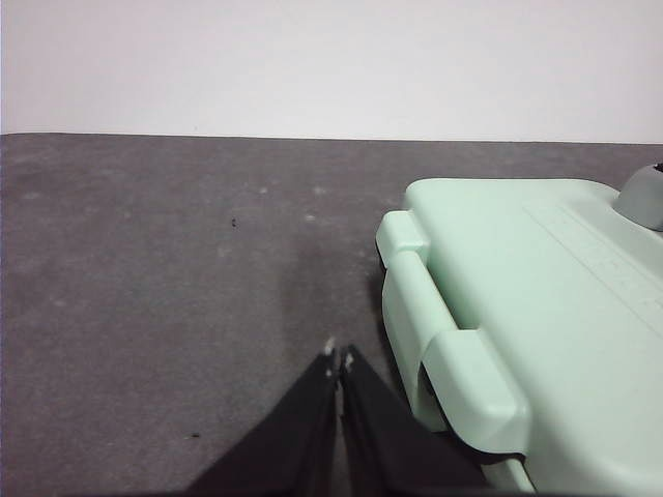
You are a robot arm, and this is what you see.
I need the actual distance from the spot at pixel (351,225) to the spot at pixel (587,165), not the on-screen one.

Roughly 40.2 cm

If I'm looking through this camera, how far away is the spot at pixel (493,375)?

Roughly 18.8 cm

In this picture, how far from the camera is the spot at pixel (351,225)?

Roughly 46.9 cm

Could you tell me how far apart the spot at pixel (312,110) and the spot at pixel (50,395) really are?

Roughly 52.4 cm

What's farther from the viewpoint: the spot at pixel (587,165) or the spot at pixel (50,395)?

The spot at pixel (587,165)

